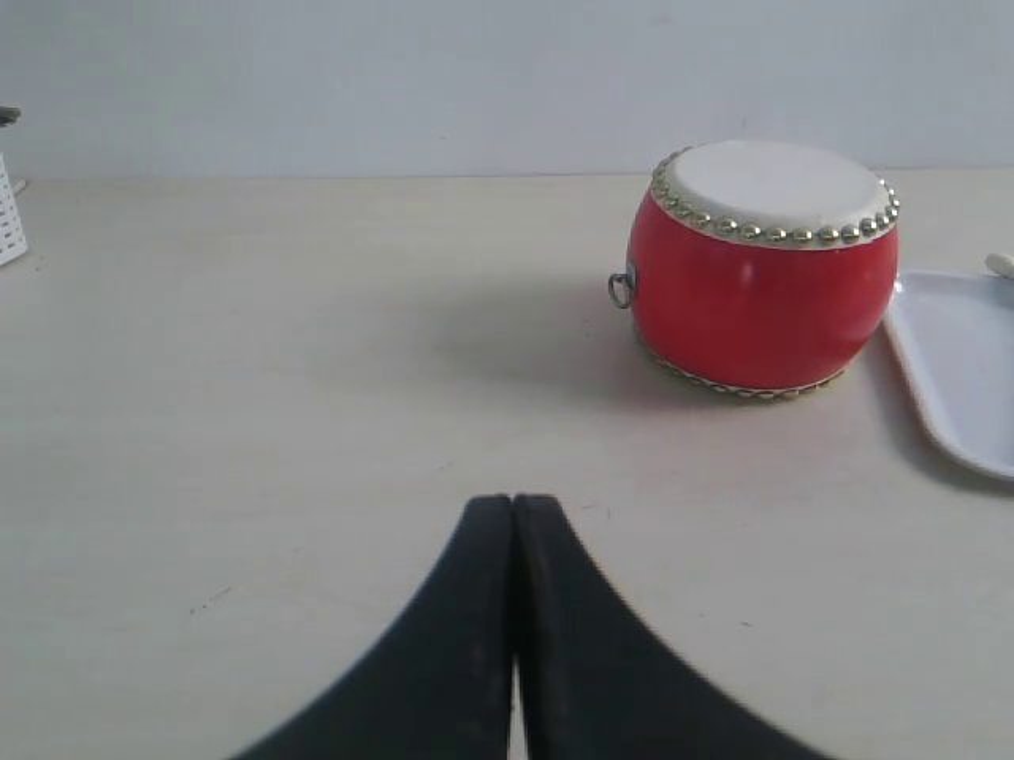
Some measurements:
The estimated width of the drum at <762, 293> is 13.3 centimeters.
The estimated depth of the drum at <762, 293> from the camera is 37.5 centimeters.
